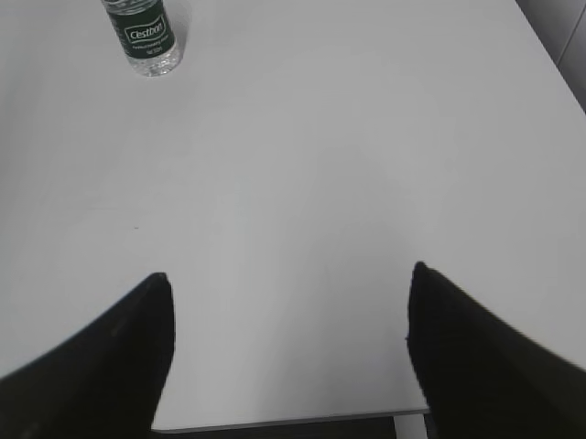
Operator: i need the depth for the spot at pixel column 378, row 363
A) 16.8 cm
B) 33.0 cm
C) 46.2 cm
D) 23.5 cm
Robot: B
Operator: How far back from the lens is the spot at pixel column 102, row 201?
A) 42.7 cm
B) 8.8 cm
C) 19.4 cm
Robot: A
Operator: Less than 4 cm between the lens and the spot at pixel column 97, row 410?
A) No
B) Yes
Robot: A
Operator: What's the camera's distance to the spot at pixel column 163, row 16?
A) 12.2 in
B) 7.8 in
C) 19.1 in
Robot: C
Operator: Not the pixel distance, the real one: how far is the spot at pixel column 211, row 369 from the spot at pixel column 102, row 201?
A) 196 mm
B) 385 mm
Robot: A
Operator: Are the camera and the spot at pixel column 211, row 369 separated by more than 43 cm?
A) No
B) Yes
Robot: A
